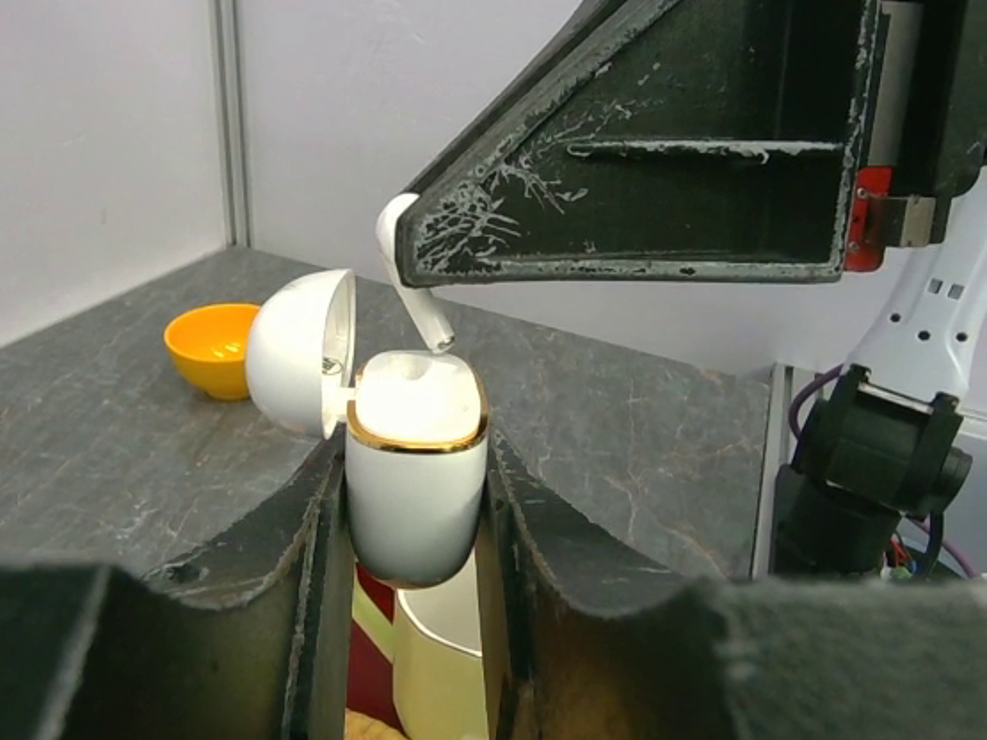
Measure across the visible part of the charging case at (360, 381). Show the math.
Real size ≈ 5.5 cm
Opposite edges: (293, 281), (471, 547)
Size in pixels = √((471 − 293)² + (547 − 281)²) = 320 px
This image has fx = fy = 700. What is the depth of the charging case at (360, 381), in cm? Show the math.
Depth = focal length × real size ÷ size in pixels = 700 × 5.5 ÷ 320 = 12.0 cm
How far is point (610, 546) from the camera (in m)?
0.086
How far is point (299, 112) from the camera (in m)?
0.897
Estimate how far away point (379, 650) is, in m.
0.371
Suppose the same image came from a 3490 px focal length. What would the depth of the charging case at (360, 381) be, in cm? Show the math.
Depth = focal length × real size ÷ size in pixels = 3490 × 5.5 ÷ 320 = 60.0 cm
